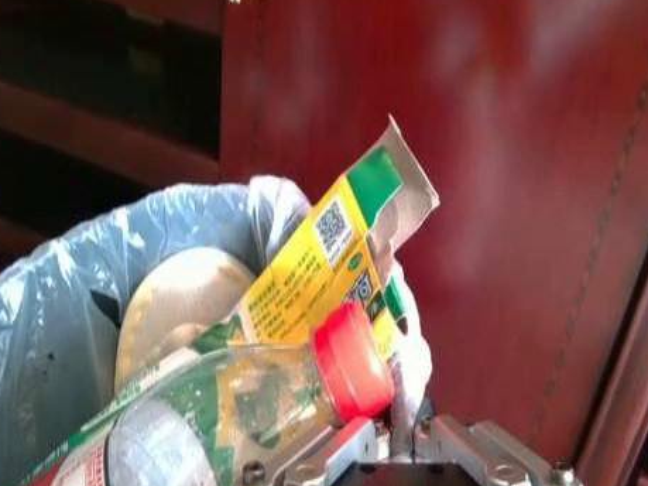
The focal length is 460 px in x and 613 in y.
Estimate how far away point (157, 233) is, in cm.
24.7
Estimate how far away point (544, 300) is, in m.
0.46
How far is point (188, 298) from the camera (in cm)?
24.7
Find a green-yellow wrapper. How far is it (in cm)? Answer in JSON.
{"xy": [322, 255], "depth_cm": 21.4}
